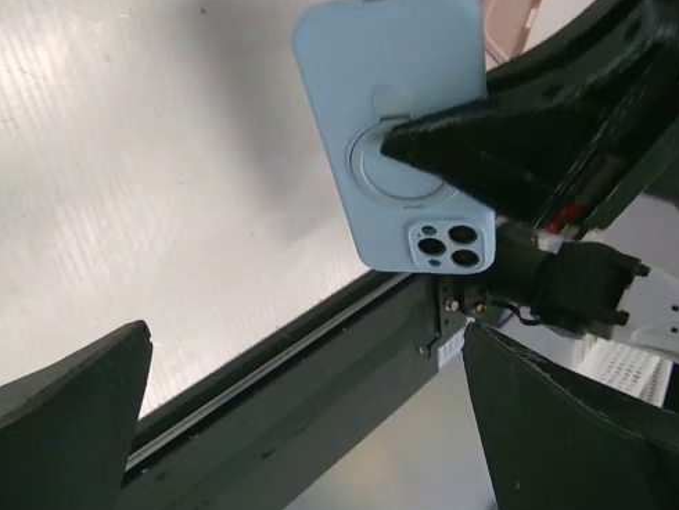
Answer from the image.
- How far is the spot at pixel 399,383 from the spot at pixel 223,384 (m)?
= 0.214
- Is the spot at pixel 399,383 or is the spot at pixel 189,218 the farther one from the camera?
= spot at pixel 399,383
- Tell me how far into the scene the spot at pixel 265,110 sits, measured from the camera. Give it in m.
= 0.348
